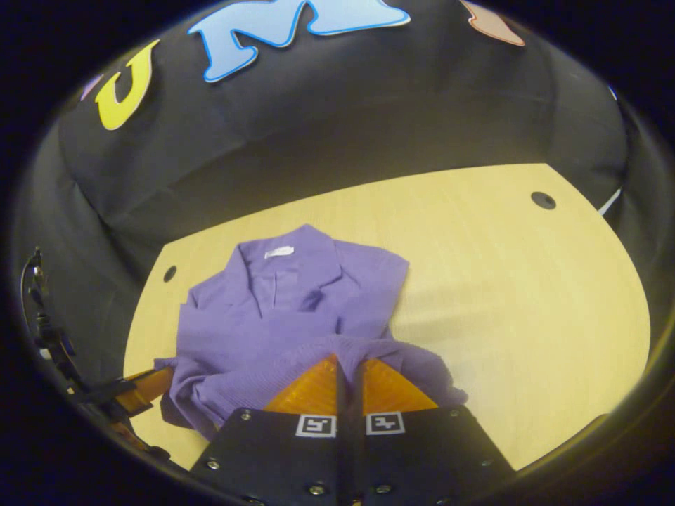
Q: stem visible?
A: No.
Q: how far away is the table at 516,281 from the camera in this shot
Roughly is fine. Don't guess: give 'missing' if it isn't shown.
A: 221 mm.
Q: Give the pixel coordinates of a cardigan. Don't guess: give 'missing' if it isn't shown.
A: 291,302
